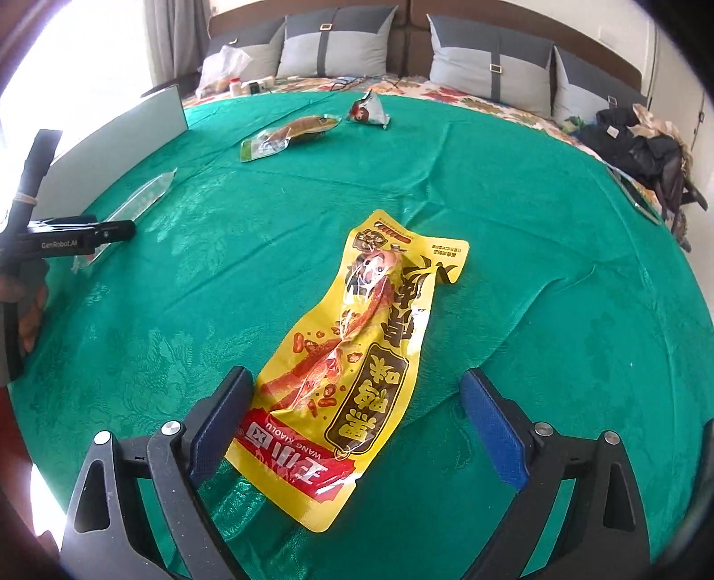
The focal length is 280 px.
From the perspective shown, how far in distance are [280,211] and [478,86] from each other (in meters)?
1.150

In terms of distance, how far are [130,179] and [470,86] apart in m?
1.189

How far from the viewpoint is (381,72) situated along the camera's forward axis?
0.934 metres

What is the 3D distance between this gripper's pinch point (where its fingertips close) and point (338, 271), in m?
0.054

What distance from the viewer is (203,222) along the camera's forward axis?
0.618 ft

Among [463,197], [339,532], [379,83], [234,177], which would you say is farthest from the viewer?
[379,83]

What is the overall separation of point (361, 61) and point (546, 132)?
829mm

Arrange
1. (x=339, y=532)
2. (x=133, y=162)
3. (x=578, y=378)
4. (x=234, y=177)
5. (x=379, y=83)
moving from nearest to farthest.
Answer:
(x=339, y=532) < (x=578, y=378) < (x=234, y=177) < (x=133, y=162) < (x=379, y=83)

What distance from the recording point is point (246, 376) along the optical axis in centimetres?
10.2

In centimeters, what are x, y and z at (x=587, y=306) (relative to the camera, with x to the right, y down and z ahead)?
(15.7, 0.7, 13.5)

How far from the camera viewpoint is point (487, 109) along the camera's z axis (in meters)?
0.701

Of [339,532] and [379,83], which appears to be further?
[379,83]

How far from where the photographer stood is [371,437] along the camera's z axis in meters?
0.093

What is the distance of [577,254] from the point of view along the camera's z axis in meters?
0.164

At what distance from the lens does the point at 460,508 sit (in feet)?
0.262

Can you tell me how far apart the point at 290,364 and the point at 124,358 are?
0.357ft

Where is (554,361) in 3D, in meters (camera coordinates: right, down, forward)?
(0.107, 0.035, 0.116)

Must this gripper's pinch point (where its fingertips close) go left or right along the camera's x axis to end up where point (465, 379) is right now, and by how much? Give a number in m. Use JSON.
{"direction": "right", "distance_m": 0.045}

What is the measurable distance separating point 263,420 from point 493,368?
10.6cm

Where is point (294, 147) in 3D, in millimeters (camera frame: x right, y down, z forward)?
(-64, -162, 264)

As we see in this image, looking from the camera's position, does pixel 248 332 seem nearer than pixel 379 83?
Yes

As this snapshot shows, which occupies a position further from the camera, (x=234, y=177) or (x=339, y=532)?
(x=234, y=177)

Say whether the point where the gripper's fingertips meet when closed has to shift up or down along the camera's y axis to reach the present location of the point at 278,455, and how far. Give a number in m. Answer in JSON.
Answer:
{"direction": "down", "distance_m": 0.025}

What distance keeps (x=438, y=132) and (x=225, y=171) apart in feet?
0.858

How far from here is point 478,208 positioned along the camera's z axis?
0.628 ft

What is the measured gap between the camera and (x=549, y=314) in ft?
0.436

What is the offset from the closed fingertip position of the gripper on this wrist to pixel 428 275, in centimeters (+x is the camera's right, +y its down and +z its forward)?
(3.8, -4.7, 1.1)
